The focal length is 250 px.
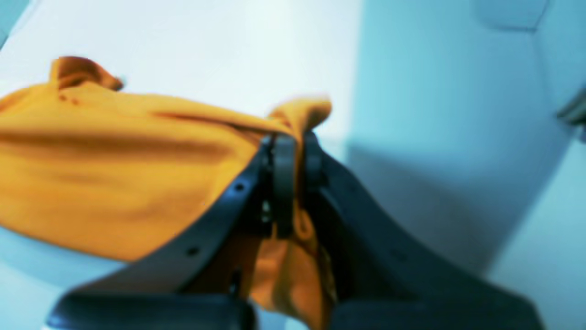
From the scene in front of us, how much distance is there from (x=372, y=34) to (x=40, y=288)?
1.394 feet

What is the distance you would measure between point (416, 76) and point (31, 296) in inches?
17.33

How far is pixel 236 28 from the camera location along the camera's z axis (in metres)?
0.318

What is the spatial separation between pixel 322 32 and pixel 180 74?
0.181 meters

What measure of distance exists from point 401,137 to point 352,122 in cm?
4.7

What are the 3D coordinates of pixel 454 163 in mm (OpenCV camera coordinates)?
(140, -1, 218)

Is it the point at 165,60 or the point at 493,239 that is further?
the point at 165,60

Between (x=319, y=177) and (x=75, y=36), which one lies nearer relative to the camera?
(x=319, y=177)

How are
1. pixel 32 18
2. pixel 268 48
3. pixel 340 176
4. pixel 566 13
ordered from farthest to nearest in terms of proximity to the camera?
pixel 32 18, pixel 268 48, pixel 566 13, pixel 340 176

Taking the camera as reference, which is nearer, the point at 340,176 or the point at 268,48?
the point at 340,176

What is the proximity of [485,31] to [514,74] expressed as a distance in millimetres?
54

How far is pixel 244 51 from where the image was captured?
30.3cm

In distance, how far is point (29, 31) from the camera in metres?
0.416

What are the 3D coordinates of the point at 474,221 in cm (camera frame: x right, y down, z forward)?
(14.6, 4.5, 20.1)

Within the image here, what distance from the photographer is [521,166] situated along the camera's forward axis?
207 millimetres

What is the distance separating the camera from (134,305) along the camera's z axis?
3.7cm

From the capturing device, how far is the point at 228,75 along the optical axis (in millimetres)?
297

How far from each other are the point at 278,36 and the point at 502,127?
0.249m

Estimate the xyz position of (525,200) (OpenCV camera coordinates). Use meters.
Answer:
(0.186, 0.029, 0.199)

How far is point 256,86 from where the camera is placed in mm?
284

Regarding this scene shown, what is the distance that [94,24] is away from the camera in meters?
0.384

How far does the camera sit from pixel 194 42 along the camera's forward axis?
0.325 m

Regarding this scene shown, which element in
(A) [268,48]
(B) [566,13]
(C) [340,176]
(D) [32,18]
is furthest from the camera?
(D) [32,18]
